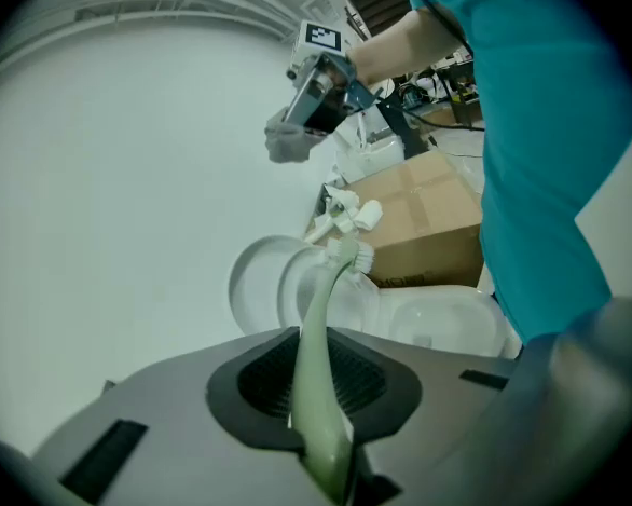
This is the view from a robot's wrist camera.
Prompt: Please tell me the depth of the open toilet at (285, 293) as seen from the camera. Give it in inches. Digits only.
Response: 13.7

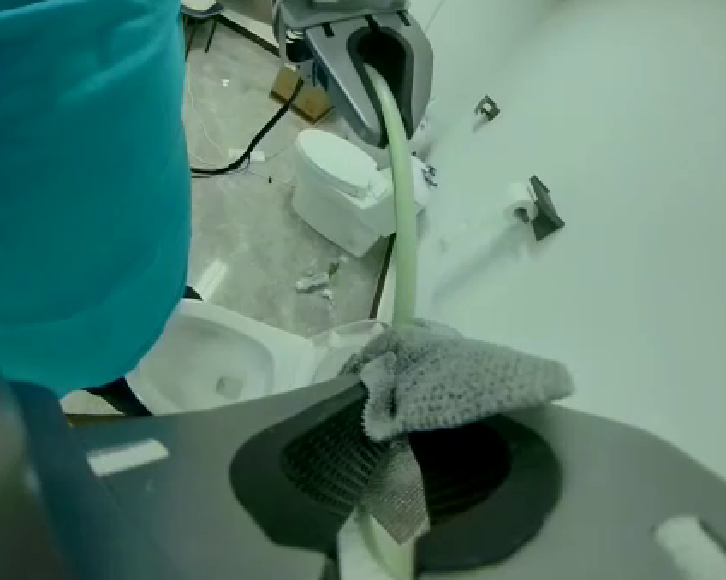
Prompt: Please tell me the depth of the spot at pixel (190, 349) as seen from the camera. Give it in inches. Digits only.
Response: 30.8

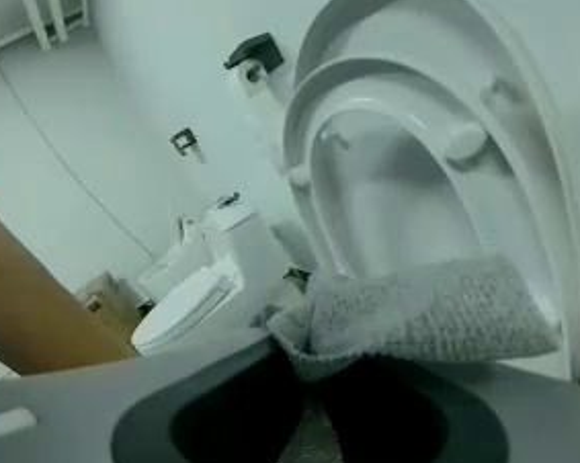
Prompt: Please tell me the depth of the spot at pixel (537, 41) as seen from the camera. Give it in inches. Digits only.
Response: 12.8

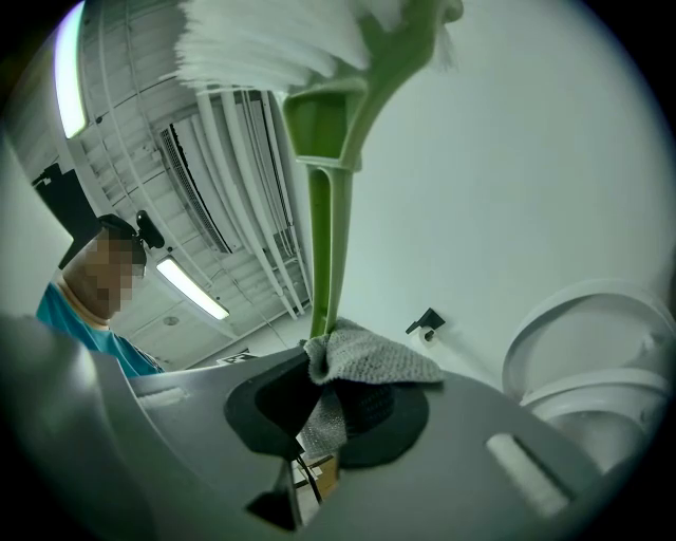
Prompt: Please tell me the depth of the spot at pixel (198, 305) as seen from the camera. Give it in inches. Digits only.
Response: 63.4

